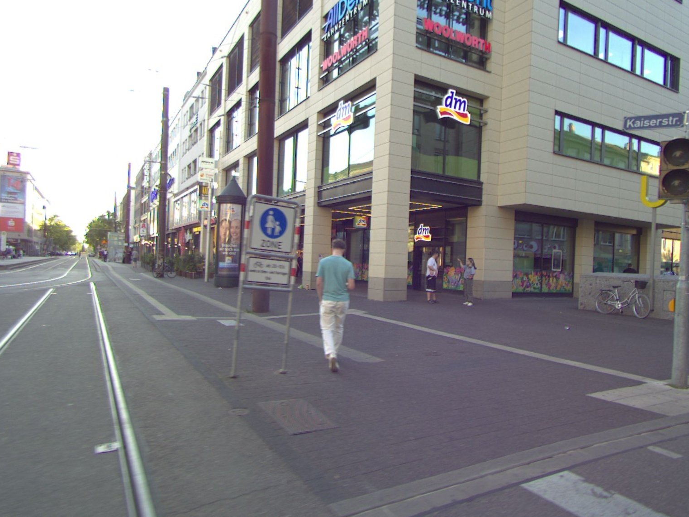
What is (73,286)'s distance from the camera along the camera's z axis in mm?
17468

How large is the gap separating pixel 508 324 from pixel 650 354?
3.24m

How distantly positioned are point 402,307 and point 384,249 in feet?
8.85

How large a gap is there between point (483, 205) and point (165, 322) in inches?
534

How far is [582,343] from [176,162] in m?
52.9

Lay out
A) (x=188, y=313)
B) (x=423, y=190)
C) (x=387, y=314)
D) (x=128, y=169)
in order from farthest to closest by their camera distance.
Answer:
(x=128, y=169) > (x=423, y=190) > (x=387, y=314) > (x=188, y=313)

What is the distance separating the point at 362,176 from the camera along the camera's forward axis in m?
17.7

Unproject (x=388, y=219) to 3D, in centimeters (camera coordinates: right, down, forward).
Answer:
(157, -134, 1607)

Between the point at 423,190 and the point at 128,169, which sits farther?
the point at 128,169

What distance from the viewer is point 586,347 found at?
8854 mm

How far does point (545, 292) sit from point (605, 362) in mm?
14896

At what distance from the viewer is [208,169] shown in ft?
127

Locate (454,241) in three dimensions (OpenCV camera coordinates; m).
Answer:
(6.27, -0.95, 25.77)

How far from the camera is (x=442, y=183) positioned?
1759 centimetres

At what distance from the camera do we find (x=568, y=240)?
22.4 metres

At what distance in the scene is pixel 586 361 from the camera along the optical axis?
7593 millimetres

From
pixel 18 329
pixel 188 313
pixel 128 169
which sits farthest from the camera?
pixel 128 169

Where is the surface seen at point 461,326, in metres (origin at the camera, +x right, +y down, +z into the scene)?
(2.78, 1.56, 10.79)

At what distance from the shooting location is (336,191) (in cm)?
1919

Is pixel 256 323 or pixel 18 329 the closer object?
pixel 18 329

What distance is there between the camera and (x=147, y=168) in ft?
252

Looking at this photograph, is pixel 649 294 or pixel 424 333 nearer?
pixel 424 333

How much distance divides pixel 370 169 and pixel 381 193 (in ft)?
4.02
